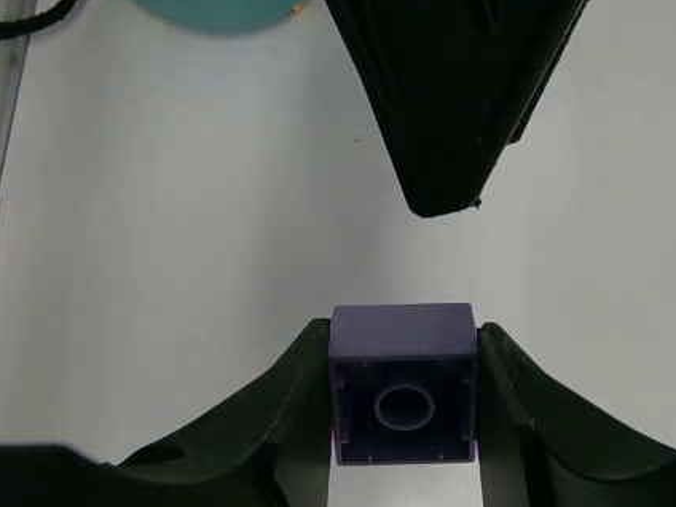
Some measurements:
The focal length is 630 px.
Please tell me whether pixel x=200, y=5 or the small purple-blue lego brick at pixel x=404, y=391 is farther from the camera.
My answer is pixel x=200, y=5.

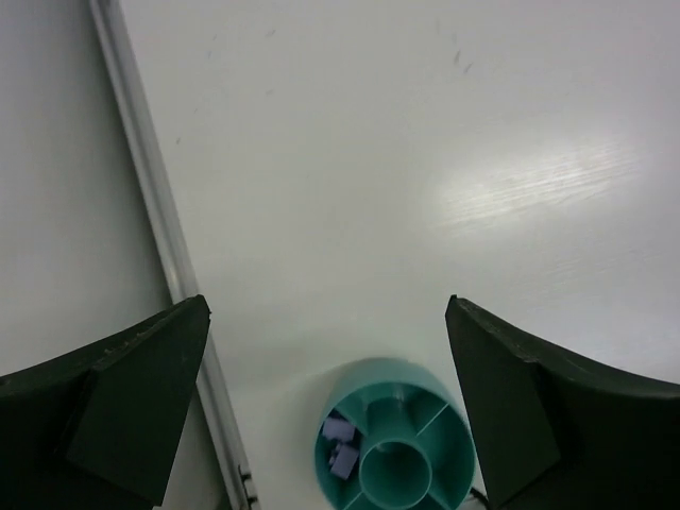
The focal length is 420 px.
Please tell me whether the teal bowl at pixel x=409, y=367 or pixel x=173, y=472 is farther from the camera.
My answer is pixel x=173, y=472.

